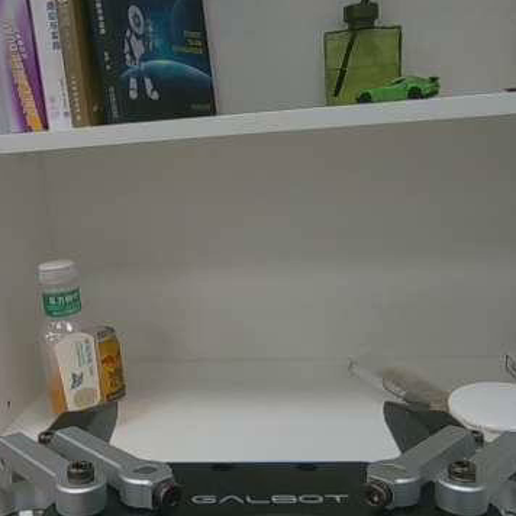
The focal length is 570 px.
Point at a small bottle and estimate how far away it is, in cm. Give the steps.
Location: (370, 64)
Opposite edges: (325, 54), (400, 54)
Apparent span = 400 - 325 = 75 px
True span ≈ 8.5 cm
Depth = focal length × true span / apparent span = 570 × 8.5 / 75 = 64.6 cm
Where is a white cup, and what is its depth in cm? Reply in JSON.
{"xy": [489, 408], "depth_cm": 45.3}
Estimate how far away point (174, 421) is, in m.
0.670
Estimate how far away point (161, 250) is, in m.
0.798
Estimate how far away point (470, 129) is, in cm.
62.9
